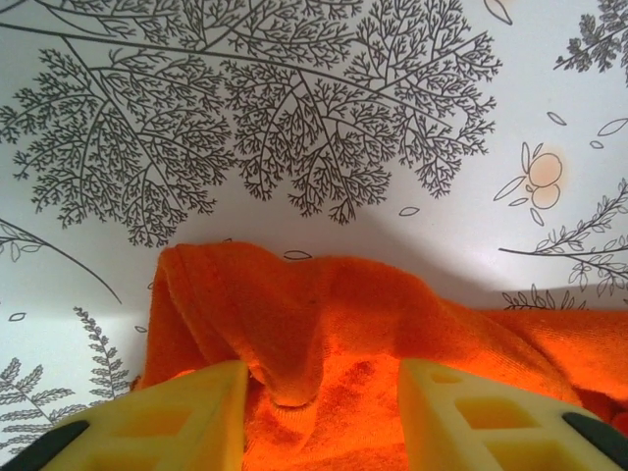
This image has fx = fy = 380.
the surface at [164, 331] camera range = 10 cm
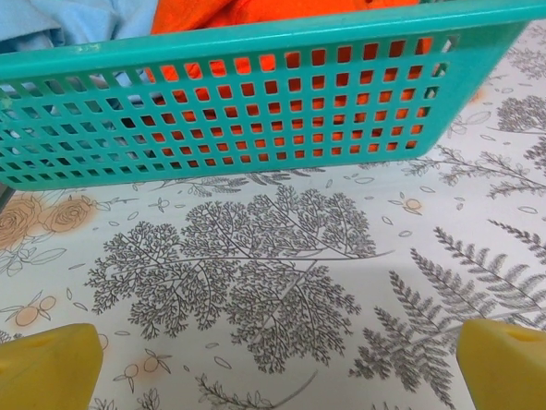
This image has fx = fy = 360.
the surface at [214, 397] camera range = 15 cm
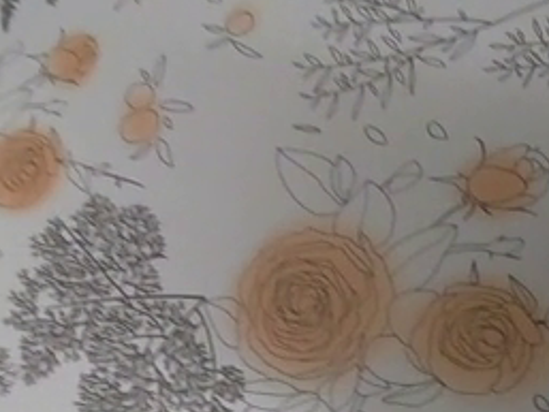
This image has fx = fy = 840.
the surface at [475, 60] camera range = 22 cm
